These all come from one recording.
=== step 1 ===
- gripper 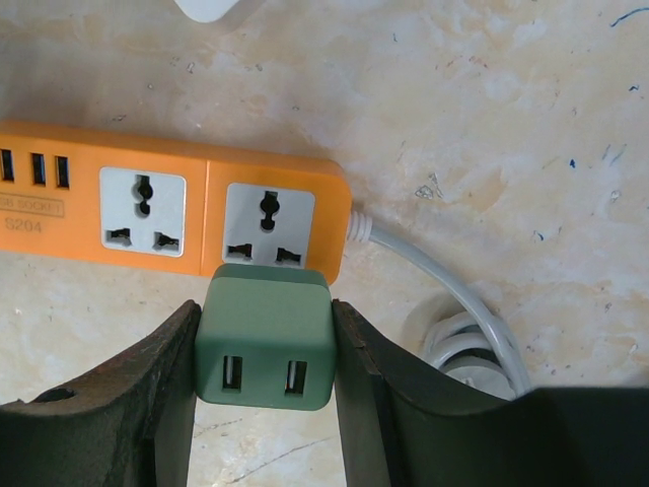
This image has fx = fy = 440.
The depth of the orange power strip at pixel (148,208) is 17.0 centimeters.
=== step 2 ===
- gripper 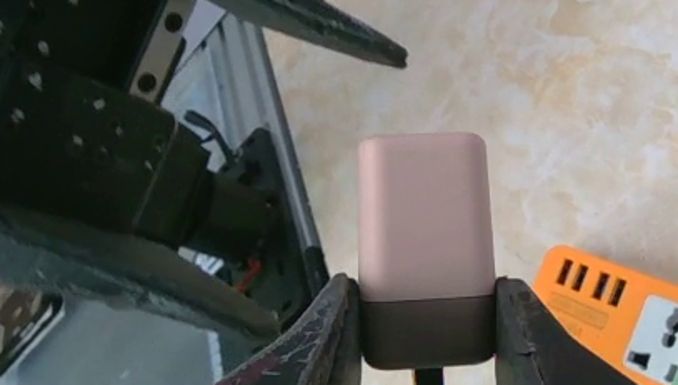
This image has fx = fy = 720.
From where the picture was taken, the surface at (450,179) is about 13.6 centimeters away.
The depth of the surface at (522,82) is 44.4 centimeters.
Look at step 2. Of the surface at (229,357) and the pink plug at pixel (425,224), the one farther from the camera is the surface at (229,357).
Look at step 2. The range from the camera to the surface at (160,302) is 17.3 centimeters.
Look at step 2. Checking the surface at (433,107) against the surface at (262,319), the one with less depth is the surface at (262,319).
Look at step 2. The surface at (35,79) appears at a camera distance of 20.3 centimeters.
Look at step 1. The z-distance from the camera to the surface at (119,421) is 6.0 centimeters.
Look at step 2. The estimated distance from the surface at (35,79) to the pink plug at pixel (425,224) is 12.2 centimeters.
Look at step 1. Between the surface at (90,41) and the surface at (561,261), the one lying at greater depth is the surface at (561,261).
